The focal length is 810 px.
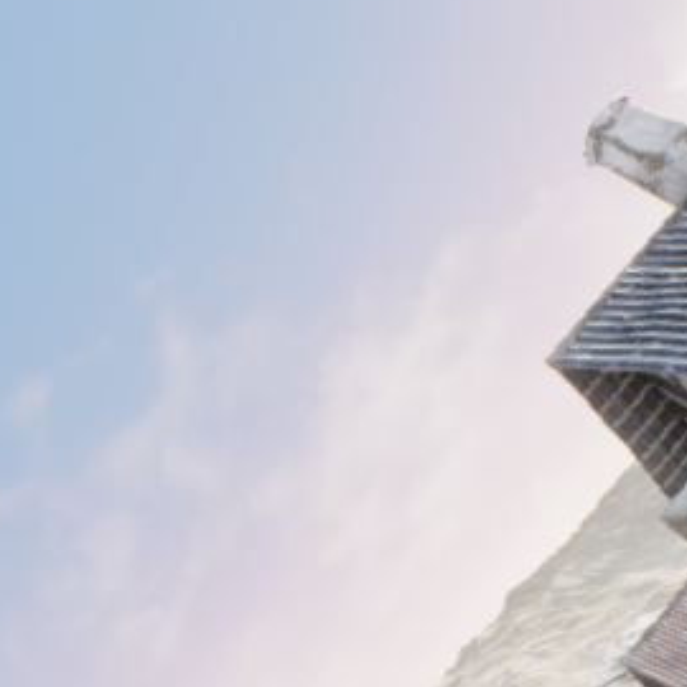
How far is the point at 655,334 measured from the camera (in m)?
13.4

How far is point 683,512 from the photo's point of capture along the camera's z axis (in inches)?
123

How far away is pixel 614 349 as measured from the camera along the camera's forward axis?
1376 cm

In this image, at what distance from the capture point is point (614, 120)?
675 inches

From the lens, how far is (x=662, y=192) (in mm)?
16880

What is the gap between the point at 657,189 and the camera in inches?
667

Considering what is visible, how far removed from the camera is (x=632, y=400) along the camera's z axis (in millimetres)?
15105

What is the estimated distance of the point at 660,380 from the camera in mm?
14951
